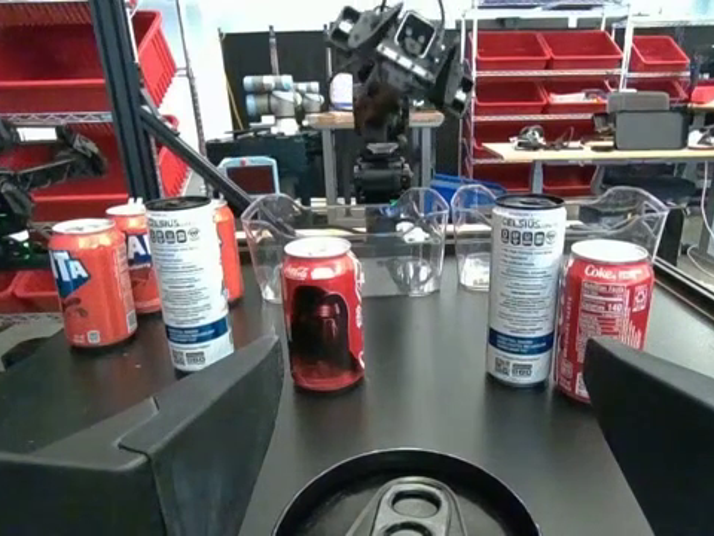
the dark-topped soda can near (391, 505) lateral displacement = 1.0 cm to the left
